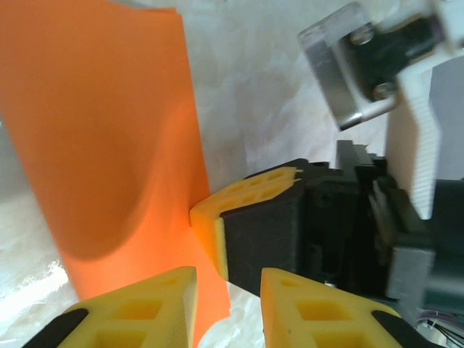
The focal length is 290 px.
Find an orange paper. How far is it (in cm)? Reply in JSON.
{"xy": [97, 101], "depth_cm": 11.8}
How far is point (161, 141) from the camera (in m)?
0.14
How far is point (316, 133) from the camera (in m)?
0.23
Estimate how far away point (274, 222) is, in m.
0.11
